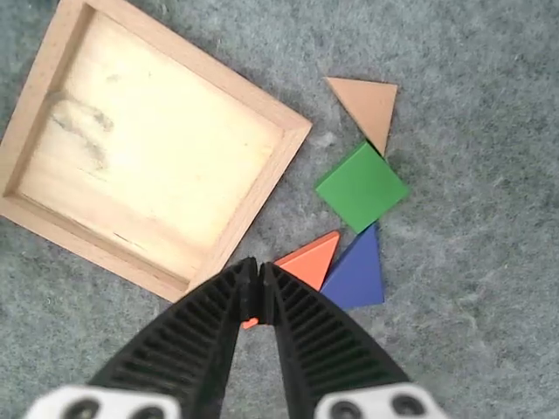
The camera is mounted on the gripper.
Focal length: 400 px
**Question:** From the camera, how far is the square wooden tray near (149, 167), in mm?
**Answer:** around 208 mm

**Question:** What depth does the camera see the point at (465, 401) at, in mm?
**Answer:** around 266 mm

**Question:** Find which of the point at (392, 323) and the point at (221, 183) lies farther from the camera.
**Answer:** the point at (392, 323)

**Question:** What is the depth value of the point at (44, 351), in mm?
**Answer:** around 242 mm

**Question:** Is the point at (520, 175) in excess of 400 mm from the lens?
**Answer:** no

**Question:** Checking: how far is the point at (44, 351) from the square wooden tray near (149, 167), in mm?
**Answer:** around 137 mm

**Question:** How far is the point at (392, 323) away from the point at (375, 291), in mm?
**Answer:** around 31 mm

